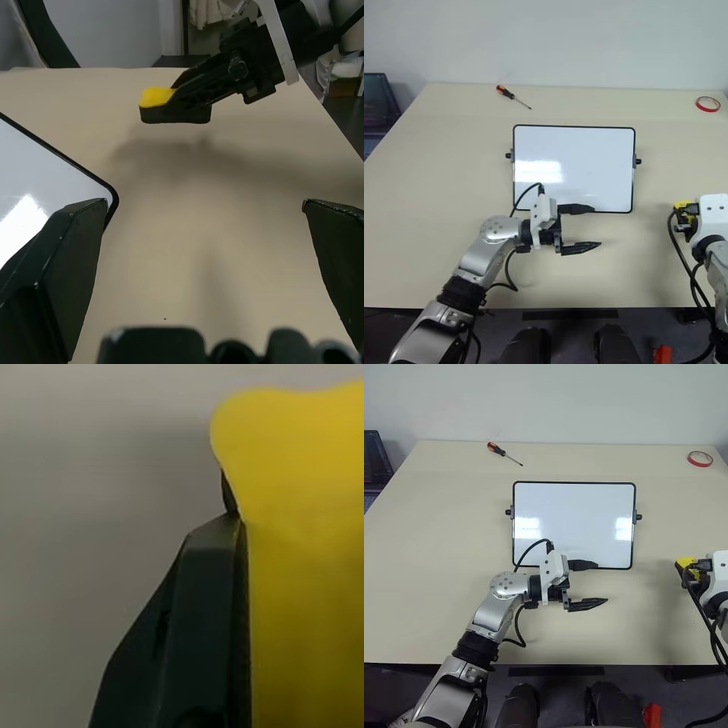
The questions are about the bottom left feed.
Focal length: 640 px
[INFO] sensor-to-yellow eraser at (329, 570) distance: 89 mm
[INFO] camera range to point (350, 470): 93 mm
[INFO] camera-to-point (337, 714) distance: 83 mm
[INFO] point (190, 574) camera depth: 76 mm
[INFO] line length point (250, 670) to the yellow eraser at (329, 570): 18 mm
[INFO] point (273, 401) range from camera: 100 mm
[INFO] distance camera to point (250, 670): 84 mm
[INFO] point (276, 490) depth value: 93 mm
